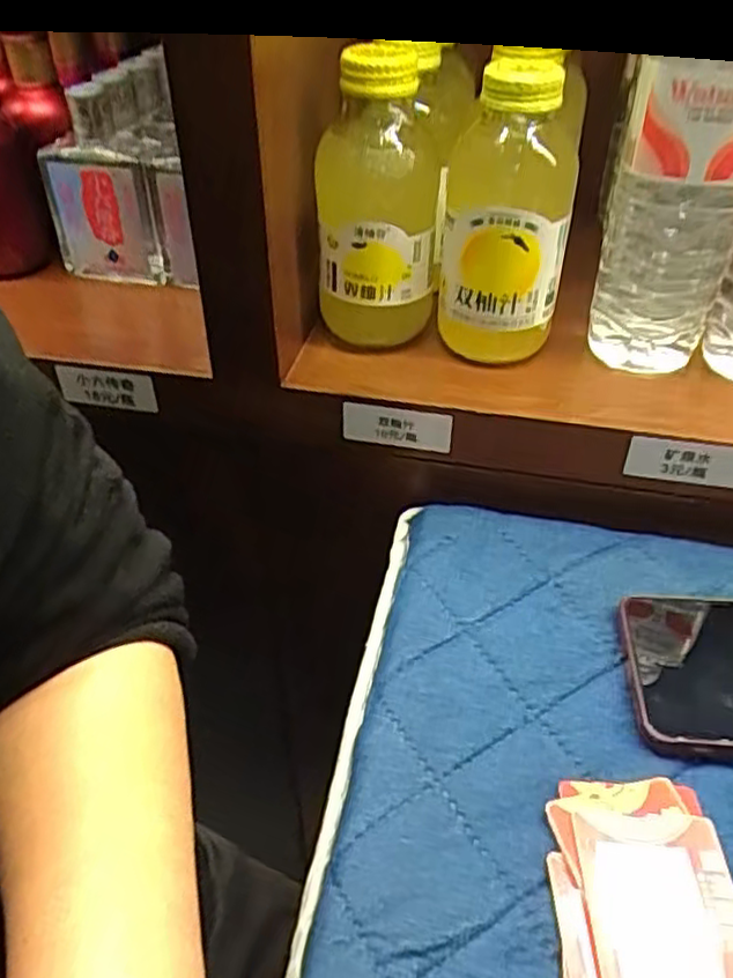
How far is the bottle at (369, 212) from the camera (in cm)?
41.6
